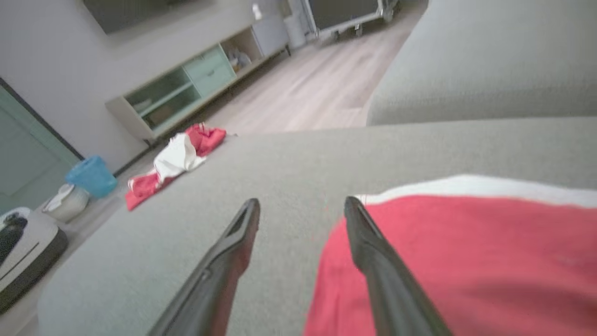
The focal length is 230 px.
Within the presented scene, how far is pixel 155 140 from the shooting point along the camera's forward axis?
2.081 meters

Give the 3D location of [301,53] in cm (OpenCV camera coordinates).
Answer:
(3.7, -156.2, 269.3)

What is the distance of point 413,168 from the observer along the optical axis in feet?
0.784

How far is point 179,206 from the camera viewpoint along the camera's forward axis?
370mm

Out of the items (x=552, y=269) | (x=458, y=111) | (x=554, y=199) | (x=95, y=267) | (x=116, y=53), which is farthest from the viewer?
(x=116, y=53)

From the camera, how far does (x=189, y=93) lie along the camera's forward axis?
6.755ft

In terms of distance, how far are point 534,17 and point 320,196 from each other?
0.592 metres

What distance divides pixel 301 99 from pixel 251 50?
54.41 inches

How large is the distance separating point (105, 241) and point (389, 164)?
18.90 inches

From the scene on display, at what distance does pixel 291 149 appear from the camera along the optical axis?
1.230 feet

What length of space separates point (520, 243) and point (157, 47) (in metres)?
2.659

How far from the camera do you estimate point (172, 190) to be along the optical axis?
429mm

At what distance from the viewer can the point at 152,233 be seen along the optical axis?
1.129ft

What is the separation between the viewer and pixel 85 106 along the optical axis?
5.524 ft

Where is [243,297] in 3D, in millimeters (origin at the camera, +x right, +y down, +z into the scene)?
(-49, 98, 203)

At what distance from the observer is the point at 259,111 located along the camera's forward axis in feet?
5.825

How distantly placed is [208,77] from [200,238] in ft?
7.086

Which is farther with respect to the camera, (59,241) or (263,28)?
(263,28)

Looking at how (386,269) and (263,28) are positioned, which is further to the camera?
(263,28)

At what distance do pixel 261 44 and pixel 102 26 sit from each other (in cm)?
138.7

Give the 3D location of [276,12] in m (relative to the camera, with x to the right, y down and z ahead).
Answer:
(-0.249, -1.960, 2.555)

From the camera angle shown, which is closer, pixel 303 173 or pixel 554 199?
pixel 554 199

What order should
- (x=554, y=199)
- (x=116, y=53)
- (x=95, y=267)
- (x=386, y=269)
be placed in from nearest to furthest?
(x=386, y=269)
(x=554, y=199)
(x=95, y=267)
(x=116, y=53)
